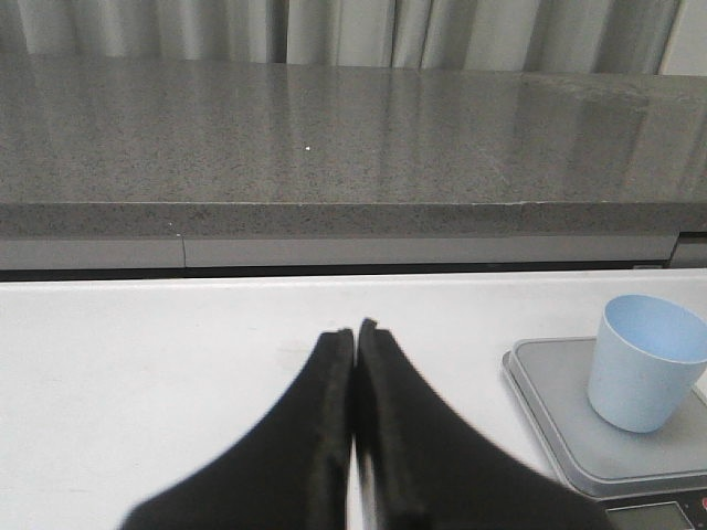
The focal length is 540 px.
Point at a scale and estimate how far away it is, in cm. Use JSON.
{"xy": [646, 477], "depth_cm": 37.5}
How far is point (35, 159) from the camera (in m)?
0.632
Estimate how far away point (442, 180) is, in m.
0.643
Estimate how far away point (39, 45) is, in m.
1.053
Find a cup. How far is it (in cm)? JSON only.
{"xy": [649, 361], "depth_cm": 36.4}
